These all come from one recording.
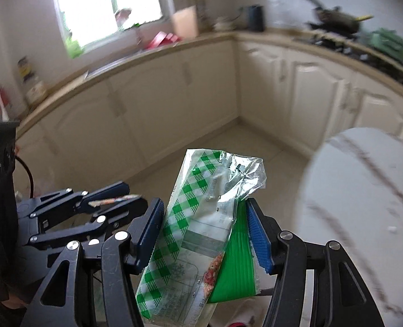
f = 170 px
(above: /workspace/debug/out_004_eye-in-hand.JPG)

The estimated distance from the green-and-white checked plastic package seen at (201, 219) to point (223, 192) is 1.0in.
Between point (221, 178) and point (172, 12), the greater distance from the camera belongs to point (172, 12).
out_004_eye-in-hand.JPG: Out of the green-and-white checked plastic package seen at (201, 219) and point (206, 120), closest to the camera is the green-and-white checked plastic package seen at (201, 219).
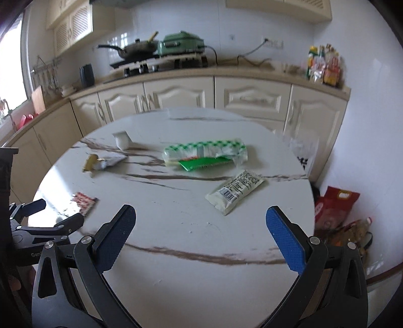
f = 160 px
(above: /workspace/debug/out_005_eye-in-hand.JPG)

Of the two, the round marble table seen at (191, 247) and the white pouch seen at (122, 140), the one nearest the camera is the round marble table.
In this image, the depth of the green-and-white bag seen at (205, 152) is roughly 10.0in.
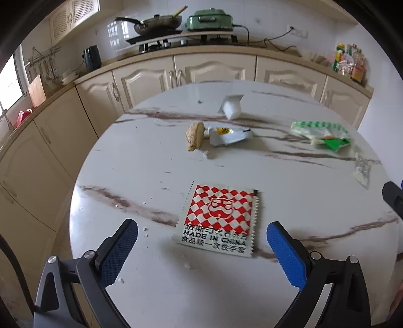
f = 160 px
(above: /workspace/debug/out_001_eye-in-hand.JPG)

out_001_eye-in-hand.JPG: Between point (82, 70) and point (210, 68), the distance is 49.6in.
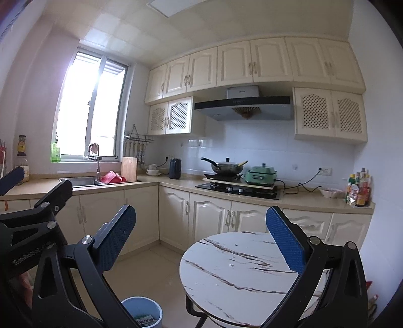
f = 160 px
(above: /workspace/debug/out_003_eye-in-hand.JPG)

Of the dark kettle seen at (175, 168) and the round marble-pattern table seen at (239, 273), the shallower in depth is the round marble-pattern table.
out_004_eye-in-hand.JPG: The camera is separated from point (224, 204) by 4.4in.
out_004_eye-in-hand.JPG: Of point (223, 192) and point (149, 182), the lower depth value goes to point (223, 192).
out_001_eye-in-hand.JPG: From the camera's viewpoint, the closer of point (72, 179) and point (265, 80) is point (265, 80).
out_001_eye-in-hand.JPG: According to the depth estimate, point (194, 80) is 30.6in from the camera.
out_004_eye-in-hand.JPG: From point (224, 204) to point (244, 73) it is 48.0in.
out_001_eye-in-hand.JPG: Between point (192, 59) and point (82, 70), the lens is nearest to point (192, 59).
